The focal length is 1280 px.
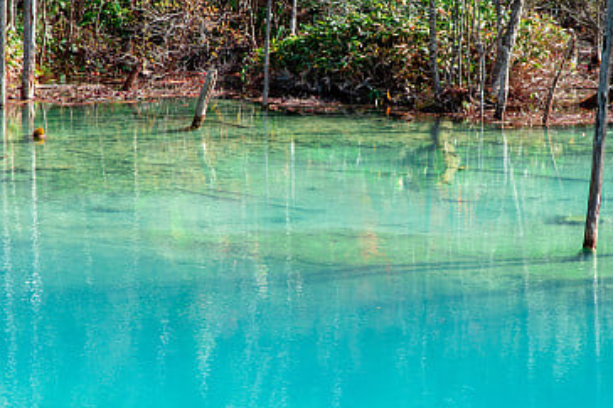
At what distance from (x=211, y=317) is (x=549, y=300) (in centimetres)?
205

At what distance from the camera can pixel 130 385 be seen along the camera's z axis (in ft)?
21.1

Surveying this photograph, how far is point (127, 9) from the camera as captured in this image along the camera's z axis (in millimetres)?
22376

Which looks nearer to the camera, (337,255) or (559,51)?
(337,255)

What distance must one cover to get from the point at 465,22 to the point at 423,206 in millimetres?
6208

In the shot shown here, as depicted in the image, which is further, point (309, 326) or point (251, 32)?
point (251, 32)

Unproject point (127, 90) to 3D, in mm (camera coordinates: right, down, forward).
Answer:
(-2843, -1810, 20674)

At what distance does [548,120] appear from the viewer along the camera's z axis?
16.3 metres

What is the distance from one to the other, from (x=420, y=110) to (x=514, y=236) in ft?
25.6

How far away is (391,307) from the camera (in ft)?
25.3

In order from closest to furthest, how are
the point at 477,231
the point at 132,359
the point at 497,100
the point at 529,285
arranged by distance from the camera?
1. the point at 132,359
2. the point at 529,285
3. the point at 477,231
4. the point at 497,100

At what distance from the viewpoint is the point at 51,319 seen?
300 inches

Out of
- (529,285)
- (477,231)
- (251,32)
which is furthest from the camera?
(251,32)

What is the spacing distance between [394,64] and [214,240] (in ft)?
27.9

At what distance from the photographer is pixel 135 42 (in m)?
22.4

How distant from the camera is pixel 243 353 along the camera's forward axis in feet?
22.7

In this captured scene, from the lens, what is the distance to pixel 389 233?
9855 millimetres

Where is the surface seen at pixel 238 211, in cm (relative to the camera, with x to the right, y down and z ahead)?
(-57, 6, 1084)

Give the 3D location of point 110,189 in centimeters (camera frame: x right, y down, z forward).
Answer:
(-181, -13, 1203)

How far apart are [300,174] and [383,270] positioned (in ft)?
13.8

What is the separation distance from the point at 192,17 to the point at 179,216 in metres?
11.6

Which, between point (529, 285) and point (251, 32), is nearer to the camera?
point (529, 285)

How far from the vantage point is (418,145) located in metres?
14.6
